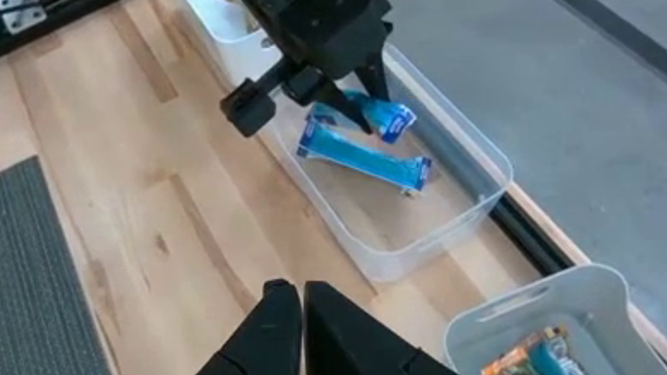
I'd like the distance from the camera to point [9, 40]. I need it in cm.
67.6
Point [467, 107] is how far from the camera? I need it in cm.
165.9
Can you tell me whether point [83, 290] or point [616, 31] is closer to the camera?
point [83, 290]
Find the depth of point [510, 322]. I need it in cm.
43.3
